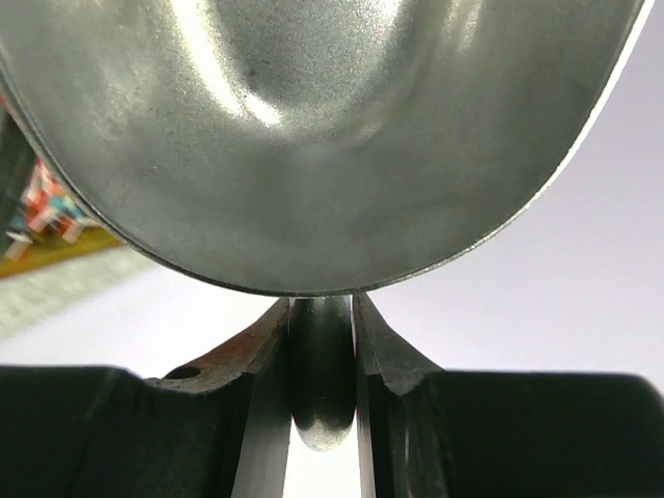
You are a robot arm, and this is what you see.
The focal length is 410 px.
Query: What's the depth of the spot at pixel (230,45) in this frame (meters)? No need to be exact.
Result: approx. 0.11 meters
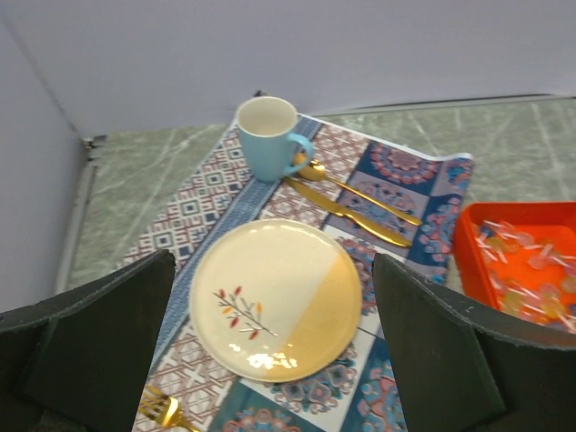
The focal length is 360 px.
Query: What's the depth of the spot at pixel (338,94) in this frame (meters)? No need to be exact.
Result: approx. 0.63 meters
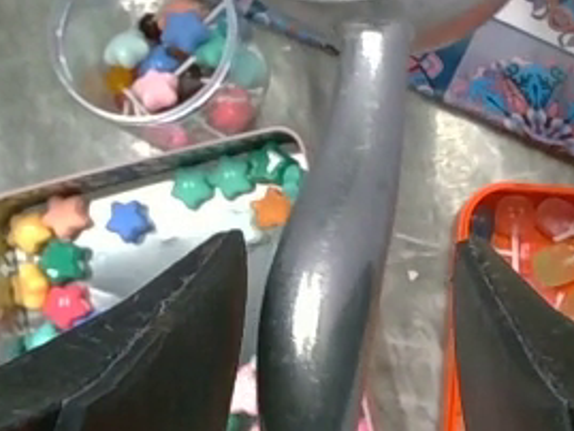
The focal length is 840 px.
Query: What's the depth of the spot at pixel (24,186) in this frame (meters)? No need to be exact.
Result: approx. 0.44 meters
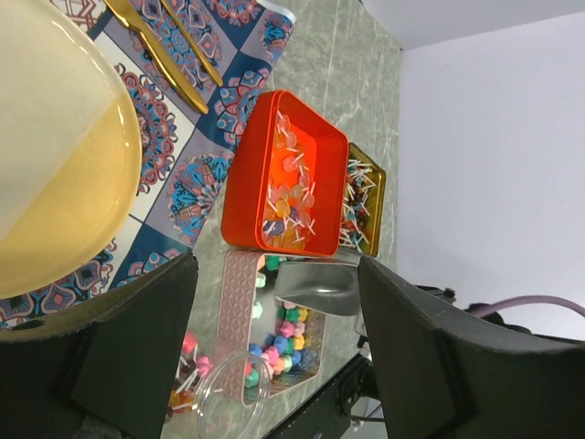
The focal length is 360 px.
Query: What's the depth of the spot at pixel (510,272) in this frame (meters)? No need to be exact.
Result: approx. 0.83 meters
